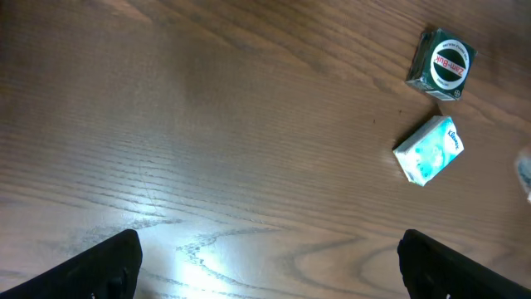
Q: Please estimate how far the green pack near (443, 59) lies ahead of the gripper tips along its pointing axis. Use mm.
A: 249 mm
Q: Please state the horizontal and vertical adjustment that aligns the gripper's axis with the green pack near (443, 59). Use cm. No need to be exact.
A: right by 20 cm / up by 3 cm
